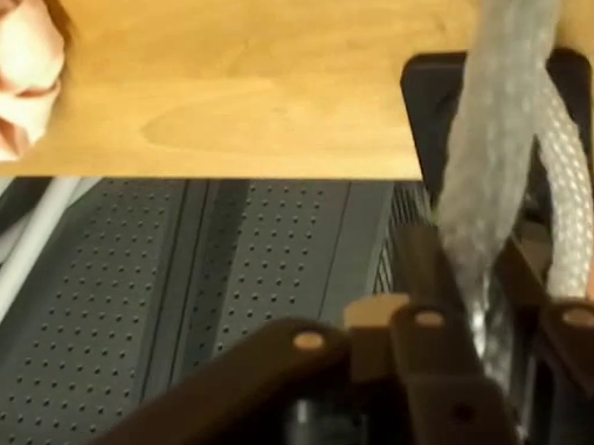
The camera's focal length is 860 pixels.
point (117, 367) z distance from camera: 40.8 in
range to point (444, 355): 4.7 in
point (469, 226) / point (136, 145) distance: 12.6 in
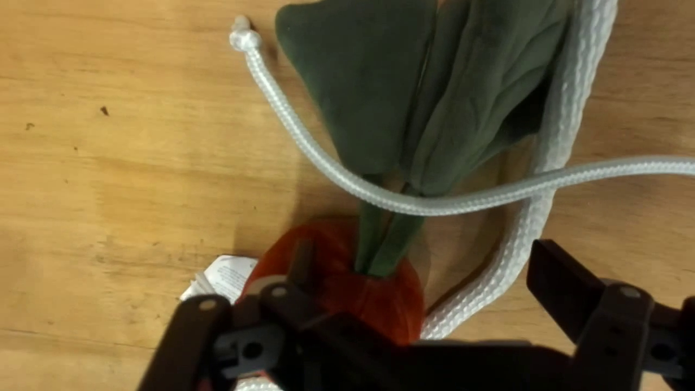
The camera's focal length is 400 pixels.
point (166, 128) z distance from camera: 7.7 in
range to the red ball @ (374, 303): 6.1 in
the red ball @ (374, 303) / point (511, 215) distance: 3.2 in
